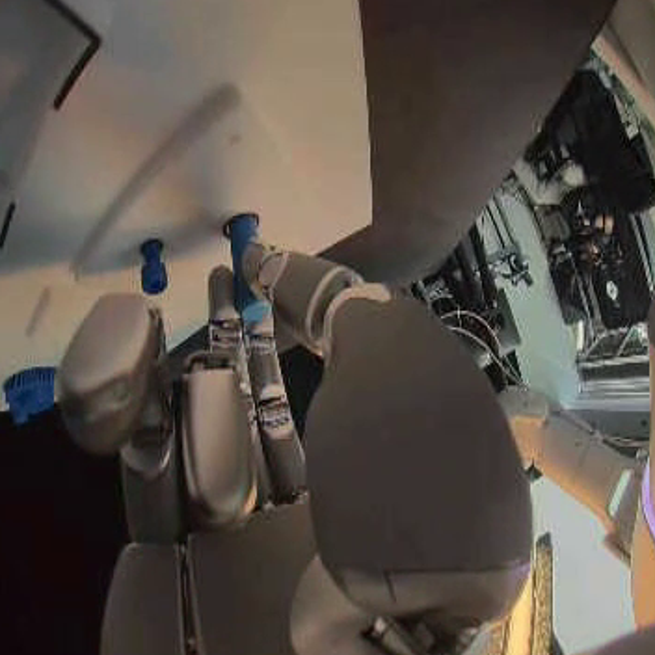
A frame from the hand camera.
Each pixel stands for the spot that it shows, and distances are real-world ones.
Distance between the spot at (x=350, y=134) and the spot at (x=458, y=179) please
~5.9 in
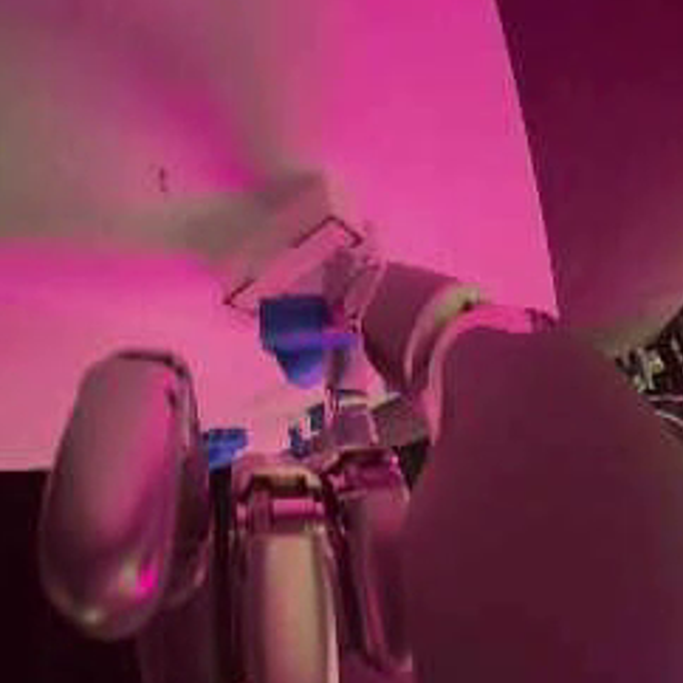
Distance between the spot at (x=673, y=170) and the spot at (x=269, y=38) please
~7.8 in
